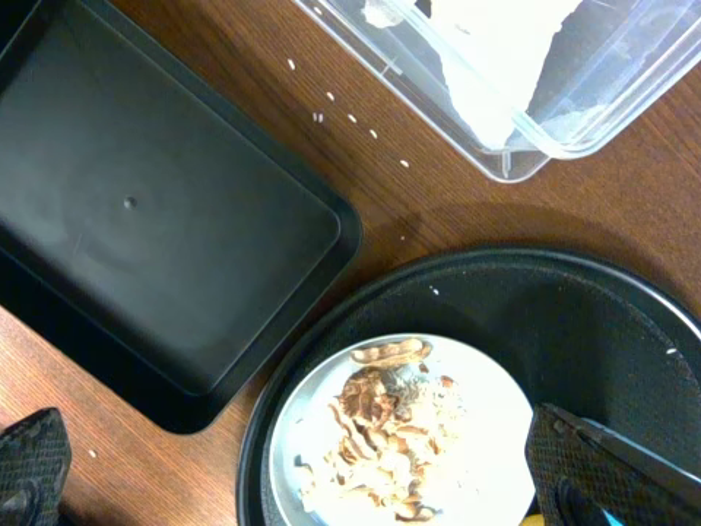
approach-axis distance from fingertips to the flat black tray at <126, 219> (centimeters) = 23.6
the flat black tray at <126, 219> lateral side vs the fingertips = left
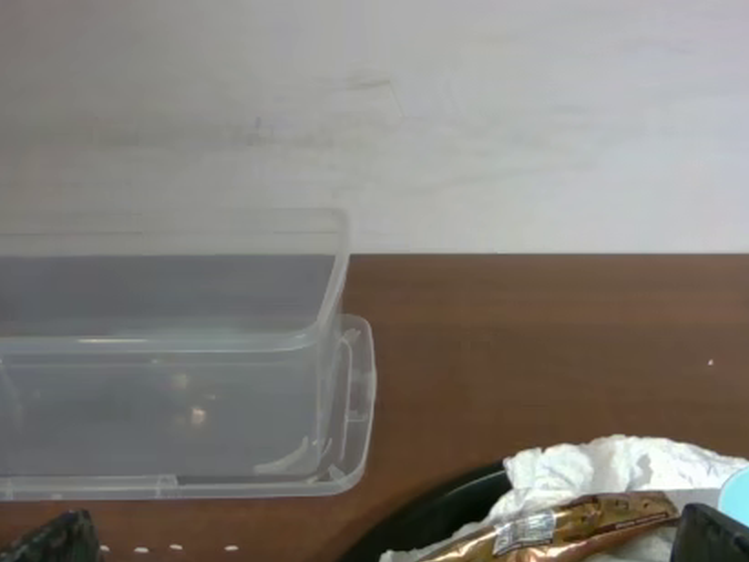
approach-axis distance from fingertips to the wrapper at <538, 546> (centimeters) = 12.3
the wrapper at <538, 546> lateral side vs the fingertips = right
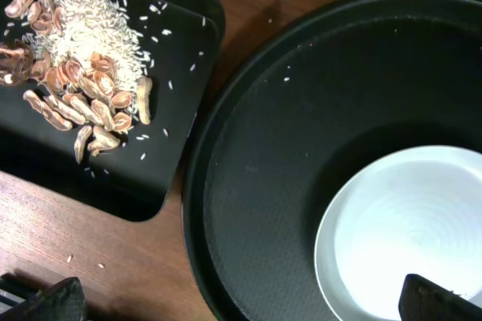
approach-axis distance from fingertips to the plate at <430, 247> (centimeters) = 16.7
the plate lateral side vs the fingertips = right
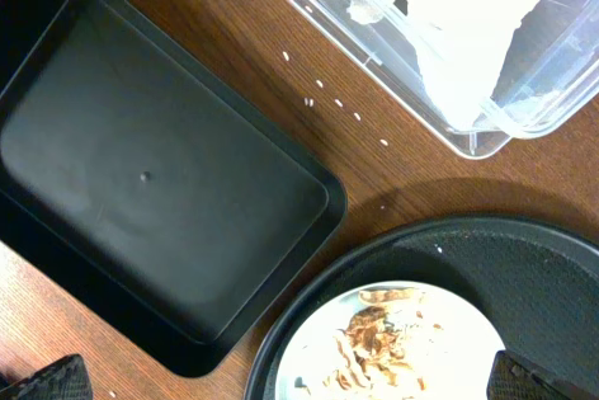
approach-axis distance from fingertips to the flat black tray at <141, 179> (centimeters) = 23.9
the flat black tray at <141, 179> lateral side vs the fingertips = left
